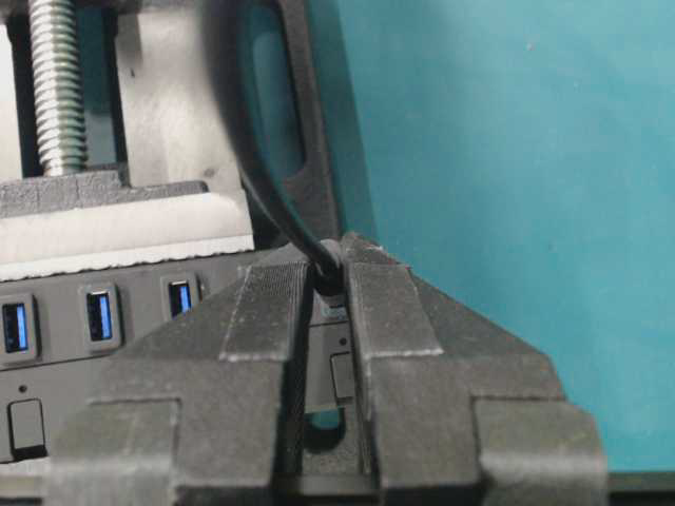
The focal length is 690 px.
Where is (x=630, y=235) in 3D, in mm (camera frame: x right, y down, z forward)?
(111, -10, 257)

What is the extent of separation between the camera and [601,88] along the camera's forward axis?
0.265m

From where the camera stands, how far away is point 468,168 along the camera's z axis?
0.254 metres

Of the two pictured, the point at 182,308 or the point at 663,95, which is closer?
the point at 182,308

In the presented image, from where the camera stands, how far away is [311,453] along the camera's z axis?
0.728 feet

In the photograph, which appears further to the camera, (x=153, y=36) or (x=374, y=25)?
(x=374, y=25)

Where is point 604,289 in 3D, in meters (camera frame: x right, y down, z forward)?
(0.100, 0.010, 0.253)

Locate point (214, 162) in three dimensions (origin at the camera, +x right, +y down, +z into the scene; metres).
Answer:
(-0.037, -0.031, 0.214)

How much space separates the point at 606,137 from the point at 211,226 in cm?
16.2

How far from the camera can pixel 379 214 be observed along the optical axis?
0.813ft

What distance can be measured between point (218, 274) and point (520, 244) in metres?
0.121

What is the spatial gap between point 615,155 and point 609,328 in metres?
0.066

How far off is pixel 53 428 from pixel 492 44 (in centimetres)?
20.2

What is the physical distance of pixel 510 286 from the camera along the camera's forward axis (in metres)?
0.249

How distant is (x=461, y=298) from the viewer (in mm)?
246

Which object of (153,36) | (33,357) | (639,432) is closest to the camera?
(33,357)

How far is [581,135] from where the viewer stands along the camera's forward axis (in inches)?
10.27

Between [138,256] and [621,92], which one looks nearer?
[138,256]

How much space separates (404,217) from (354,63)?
2.40 inches

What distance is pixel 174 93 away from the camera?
217 millimetres

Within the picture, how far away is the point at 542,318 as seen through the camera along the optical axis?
24.8cm

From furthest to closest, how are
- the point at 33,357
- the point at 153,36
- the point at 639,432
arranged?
the point at 639,432 → the point at 153,36 → the point at 33,357
